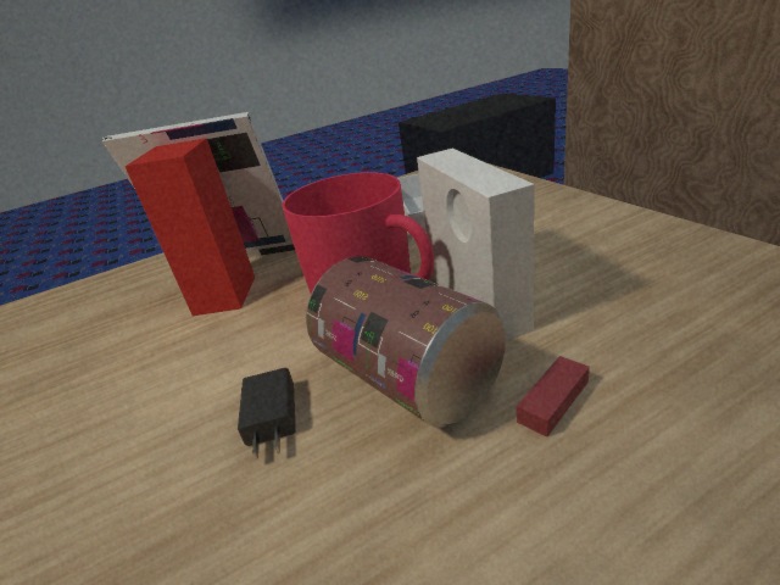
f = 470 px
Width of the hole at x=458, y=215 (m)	0.038m
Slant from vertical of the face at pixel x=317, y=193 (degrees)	0 degrees
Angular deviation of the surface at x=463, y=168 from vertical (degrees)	90 degrees
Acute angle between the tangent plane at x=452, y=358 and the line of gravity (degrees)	0 degrees
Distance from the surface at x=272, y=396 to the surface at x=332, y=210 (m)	0.202m
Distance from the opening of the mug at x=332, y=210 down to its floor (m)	0.086m
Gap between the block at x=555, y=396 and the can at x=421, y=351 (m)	0.020m
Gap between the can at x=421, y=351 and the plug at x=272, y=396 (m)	0.023m
